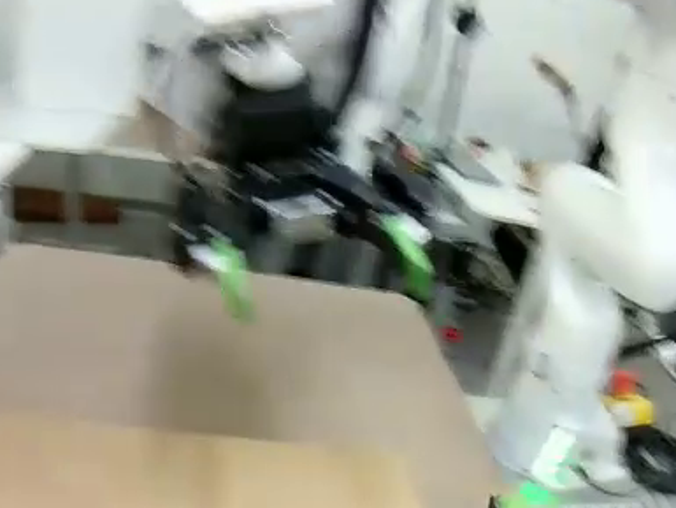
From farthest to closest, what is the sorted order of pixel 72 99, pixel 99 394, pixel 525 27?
pixel 525 27 → pixel 72 99 → pixel 99 394

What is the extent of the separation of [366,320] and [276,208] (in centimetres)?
46.7

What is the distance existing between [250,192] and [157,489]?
7.11 inches

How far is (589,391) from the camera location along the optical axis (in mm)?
762

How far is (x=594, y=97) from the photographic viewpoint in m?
3.210

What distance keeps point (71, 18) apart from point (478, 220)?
4.409 ft

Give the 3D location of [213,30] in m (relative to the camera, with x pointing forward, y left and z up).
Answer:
(0.354, 0.070, 0.132)

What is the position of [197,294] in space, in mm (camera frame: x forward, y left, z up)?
(783, 175, -50)

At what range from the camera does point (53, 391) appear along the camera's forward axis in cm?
54.8

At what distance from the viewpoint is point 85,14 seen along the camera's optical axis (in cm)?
171.6

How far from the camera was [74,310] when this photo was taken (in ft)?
2.249

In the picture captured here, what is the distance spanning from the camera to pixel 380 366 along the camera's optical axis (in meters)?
0.719

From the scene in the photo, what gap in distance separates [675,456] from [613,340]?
0.943ft

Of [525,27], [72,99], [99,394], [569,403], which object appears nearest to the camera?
[99,394]

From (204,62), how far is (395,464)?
28.7 centimetres

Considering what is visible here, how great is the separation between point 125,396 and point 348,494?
28.5 cm

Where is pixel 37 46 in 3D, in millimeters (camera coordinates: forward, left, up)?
(1722, 890, 654)

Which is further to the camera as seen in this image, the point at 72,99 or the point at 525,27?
the point at 525,27

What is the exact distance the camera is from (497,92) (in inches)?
121.40

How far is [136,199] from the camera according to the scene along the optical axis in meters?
3.146

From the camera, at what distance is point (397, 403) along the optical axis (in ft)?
2.159

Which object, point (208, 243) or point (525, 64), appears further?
point (525, 64)

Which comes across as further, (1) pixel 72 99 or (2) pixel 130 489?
(1) pixel 72 99
